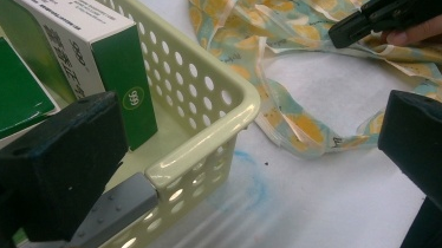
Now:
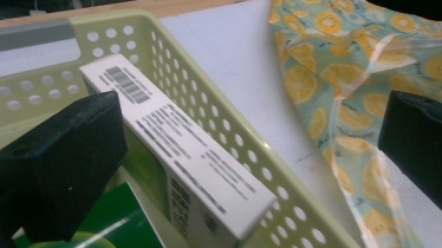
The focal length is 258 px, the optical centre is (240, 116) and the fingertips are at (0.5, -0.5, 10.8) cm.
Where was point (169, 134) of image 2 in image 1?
out of view
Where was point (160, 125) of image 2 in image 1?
out of view
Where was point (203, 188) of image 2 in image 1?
[63, 17]
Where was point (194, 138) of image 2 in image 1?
out of view
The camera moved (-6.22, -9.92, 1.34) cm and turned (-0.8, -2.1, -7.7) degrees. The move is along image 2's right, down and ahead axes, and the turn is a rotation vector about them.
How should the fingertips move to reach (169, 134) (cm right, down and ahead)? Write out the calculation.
In image 1: out of view, so can't triangulate
Estimated depth ≈ 13.8 cm
Right of the camera = (x − centre x) × depth / focal length = (169 − 240) × 13.8 / 258 = -3.8 cm
Down from the camera = (y − centre y) × depth / focal length = (134 − 116) × 13.8 / 258 = 1.0 cm
From the fingertips = (right, down, depth) − fingertips = (-3.8, 1.0, 13.8) − (0.5, -0.5, 10.8) = (-4.3, 1.5, 3.0) cm
If I closed now, would that point be between the fingertips? no
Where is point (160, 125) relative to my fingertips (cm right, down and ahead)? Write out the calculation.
In image 1: out of view, so can't triangulate
Estimated depth ≈ 14.1 cm
Right of the camera = (x − centre x) × depth / focal length = (160 − 240) × 14.1 / 258 = -4.4 cm
Down from the camera = (y − centre y) × depth / focal length = (125 − 116) × 14.1 / 258 = 0.5 cm
From the fingertips = (right, down, depth) − fingertips = (-4.4, 0.5, 14.1) − (0.5, -0.5, 10.8) = (-4.9, 1.0, 3.3) cm
If I closed now, would that point be between the fingertips? no
